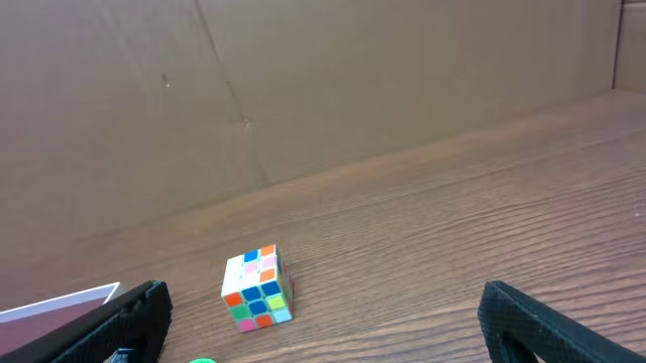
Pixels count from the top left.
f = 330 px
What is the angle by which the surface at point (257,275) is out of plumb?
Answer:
89 degrees.
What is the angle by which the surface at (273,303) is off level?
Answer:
90 degrees.
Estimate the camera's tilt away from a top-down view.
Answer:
65 degrees.
